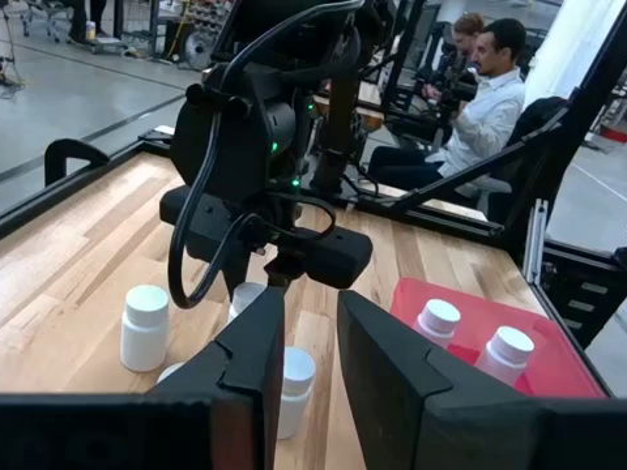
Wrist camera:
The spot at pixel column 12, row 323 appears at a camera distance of 37 centimetres.
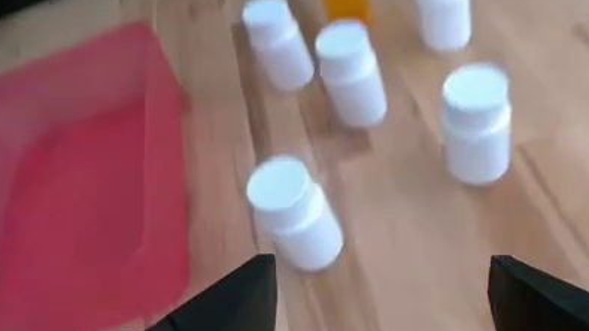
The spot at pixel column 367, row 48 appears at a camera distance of 33 centimetres.
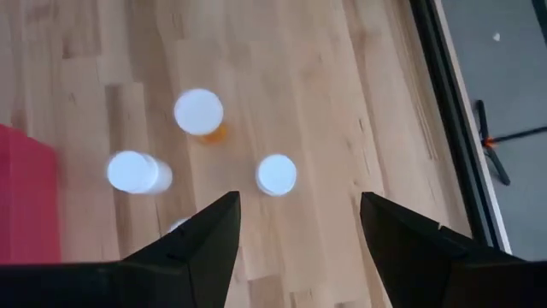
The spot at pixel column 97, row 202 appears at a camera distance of 31 centimetres.
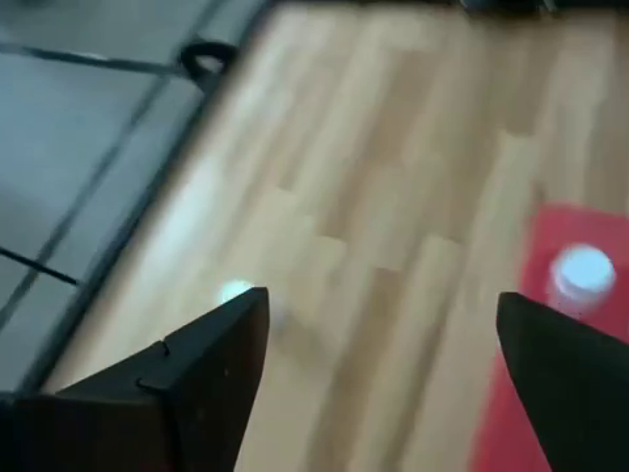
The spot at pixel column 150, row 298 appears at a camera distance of 51 centimetres.
